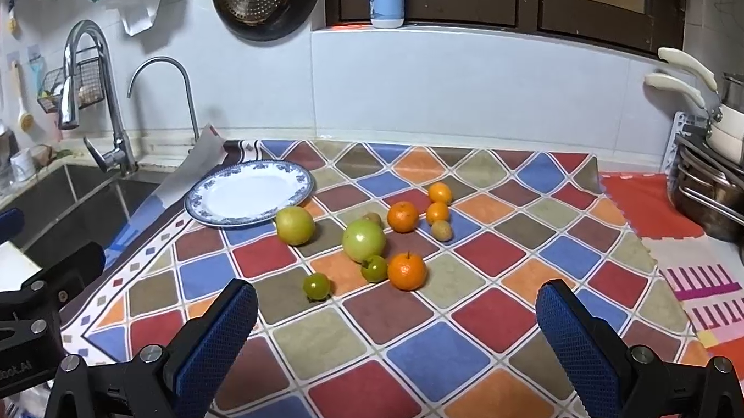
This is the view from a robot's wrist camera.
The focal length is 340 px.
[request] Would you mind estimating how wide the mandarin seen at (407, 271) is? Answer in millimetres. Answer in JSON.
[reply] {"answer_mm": 42}
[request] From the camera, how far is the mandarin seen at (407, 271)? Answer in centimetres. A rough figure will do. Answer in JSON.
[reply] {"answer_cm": 34}
